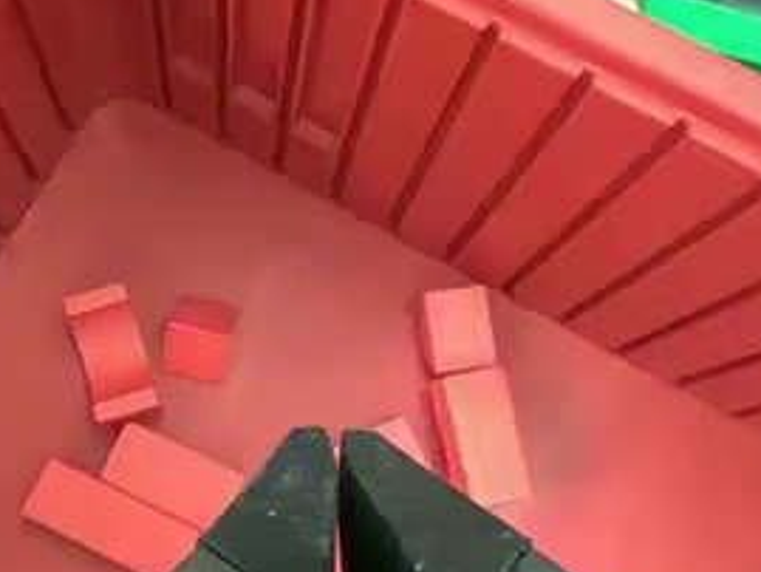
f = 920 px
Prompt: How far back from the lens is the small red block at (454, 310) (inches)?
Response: roughly 17.1 in

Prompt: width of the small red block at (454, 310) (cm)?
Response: roughly 3.3 cm

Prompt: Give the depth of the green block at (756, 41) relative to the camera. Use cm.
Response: roughly 48.9 cm

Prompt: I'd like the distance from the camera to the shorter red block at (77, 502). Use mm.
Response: roughly 420 mm

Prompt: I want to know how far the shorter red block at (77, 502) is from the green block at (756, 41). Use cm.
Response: roughly 42.7 cm

